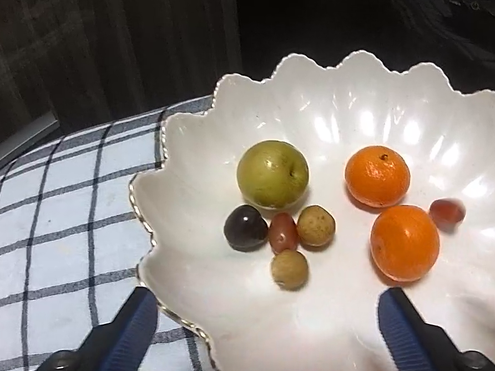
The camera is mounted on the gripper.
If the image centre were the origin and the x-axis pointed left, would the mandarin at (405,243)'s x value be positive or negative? negative
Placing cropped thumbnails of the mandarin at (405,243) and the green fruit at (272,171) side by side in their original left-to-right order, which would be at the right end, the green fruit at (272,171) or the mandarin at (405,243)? the mandarin
